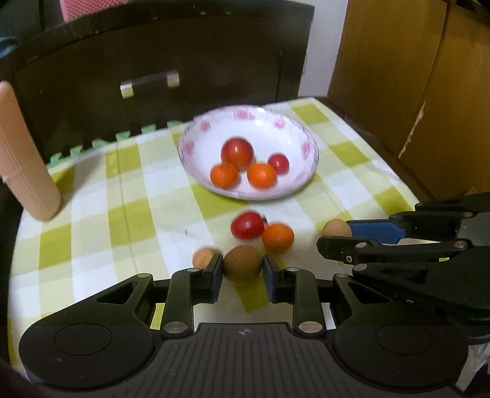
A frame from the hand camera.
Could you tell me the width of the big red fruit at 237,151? Approx. 3.9 cm
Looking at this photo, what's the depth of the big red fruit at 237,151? Approx. 26.9 cm
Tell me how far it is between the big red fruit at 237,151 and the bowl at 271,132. Approx. 10.1 cm
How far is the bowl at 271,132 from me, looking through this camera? Approx. 34.1 cm
